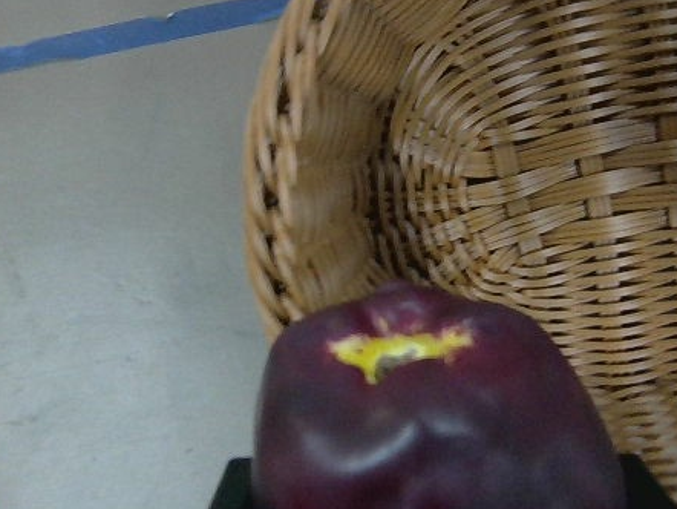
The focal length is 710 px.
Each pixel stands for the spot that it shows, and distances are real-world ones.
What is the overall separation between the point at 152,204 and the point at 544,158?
15.3 centimetres

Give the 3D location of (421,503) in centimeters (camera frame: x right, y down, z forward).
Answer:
(1.2, 3.6, 10.4)

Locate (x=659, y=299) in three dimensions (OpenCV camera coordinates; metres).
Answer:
(0.126, 0.018, 0.274)

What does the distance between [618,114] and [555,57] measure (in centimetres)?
3.3

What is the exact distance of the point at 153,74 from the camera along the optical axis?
0.27 metres

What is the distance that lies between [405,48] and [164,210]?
0.370 feet

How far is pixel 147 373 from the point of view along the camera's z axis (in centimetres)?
30.0

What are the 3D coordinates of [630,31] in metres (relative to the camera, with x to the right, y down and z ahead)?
(0.108, -0.082, 0.255)

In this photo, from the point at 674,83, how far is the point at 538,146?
0.182 feet

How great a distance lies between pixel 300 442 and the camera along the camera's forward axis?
0.364 ft

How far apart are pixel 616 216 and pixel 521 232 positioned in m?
0.04

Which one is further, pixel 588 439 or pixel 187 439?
pixel 187 439

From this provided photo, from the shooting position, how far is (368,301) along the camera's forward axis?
133 mm

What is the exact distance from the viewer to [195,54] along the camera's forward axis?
10.60 inches

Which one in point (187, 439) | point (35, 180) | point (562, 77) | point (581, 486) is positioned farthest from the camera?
point (187, 439)

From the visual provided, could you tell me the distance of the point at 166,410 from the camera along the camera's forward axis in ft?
1.00

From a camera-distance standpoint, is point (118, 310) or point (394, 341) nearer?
point (394, 341)

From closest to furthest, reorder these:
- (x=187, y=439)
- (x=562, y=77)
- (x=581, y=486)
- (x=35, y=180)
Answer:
(x=581, y=486), (x=562, y=77), (x=35, y=180), (x=187, y=439)

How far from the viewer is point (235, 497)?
0.12 metres

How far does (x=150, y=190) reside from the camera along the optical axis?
0.28 metres

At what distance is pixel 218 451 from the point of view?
0.31 meters

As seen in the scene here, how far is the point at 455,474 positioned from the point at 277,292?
12.0 centimetres

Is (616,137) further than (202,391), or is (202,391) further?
(202,391)
